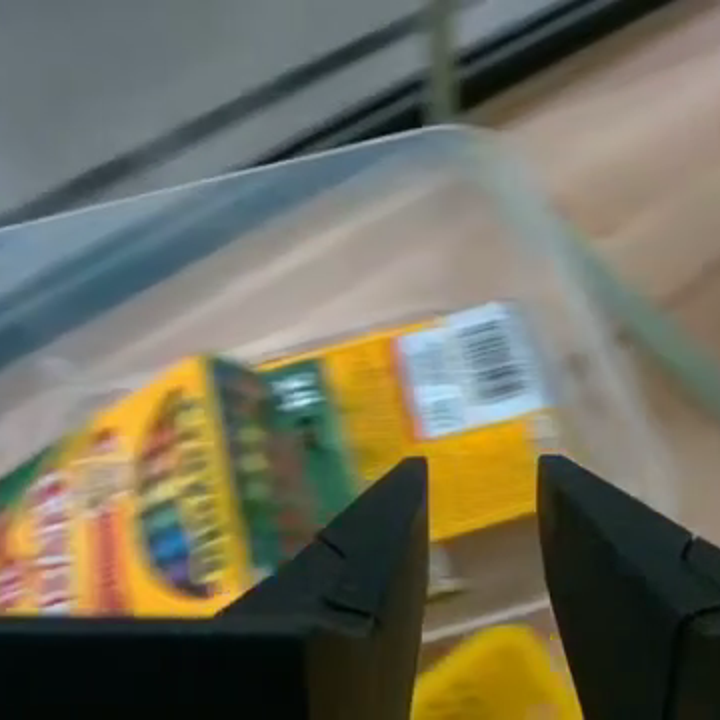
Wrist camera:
- How far am I from the blurred yellow-orange printed box near (x=263, y=461), measured at the fingertips?
- Distance is 0.088 m.
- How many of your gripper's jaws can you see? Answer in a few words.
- Two jaws
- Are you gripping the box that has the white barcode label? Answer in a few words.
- No, it isn't gripped
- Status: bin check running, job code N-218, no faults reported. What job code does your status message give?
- The job code is N-218.
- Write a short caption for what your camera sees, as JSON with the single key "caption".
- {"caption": "Dark gripper jaws above a clear plastic bin holding yellow and green printed boxes"}
